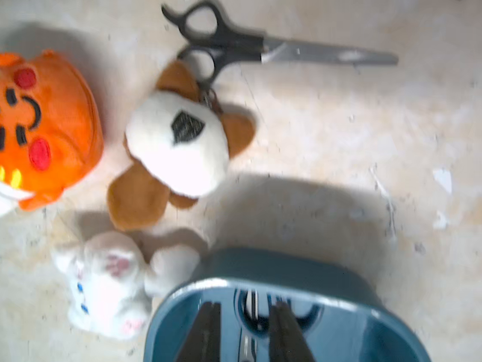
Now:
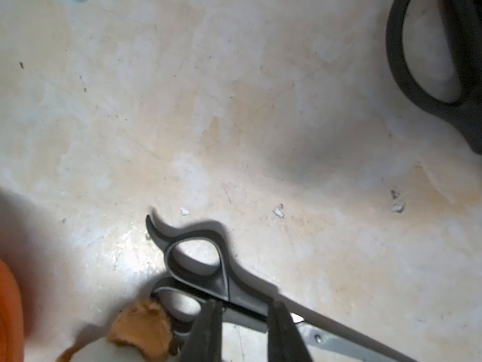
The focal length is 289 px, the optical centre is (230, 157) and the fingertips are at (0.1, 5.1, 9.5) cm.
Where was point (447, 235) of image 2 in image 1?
out of view
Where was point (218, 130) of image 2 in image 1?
out of view
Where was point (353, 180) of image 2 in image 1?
out of view
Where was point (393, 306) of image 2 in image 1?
[345, 13]
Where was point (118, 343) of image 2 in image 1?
[161, 88]
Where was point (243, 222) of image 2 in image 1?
out of view
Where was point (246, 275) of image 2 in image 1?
[239, 28]
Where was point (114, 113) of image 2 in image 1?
out of view
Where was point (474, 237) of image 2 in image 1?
out of view
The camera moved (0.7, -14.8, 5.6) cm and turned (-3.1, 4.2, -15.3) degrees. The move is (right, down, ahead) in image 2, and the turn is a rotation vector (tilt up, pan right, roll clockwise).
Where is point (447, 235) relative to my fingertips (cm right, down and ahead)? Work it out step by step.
In image 1: out of view, so can't triangulate
Depth ≈ 13.4 cm
Right of the camera ≈ 10.1 cm
Down from the camera ≈ 3.4 cm
Offset = (right, down, depth) − fingertips = (10.1, 3.4, 13.4) − (0.1, 5.1, 9.5) = (10.0, -1.7, 3.9) cm
Is that point where the fingertips would close? no
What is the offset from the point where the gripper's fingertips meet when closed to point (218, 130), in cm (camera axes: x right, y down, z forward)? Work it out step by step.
In image 1: out of view, so can't triangulate
Depth ≈ 13.3 cm
Right of the camera = (x − centre x) × depth / focal length = (218 − 230) × 13.3 / 289 = -0.6 cm
Down from the camera = (y − centre y) × depth / focal length = (130 − 157) × 13.3 / 289 = -1.2 cm
Offset = (right, down, depth) − fingertips = (-0.6, -1.2, 13.3) − (0.1, 5.1, 9.5) = (-0.7, -6.3, 3.8) cm
Is that point where the fingertips would close? no
